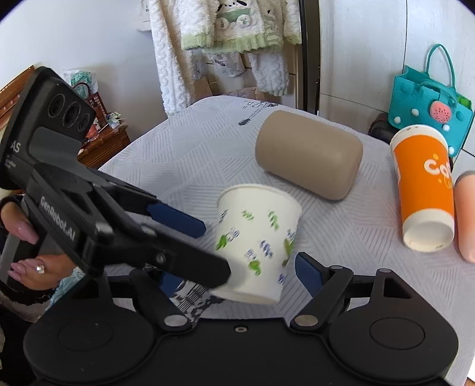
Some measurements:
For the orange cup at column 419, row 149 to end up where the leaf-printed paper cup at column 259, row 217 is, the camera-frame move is 0.185 m to the left, 0.071 m down and 0.031 m back.
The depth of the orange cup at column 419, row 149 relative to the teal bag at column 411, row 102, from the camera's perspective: closer.
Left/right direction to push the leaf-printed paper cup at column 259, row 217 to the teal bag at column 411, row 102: right.
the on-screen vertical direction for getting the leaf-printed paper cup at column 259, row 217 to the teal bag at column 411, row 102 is up
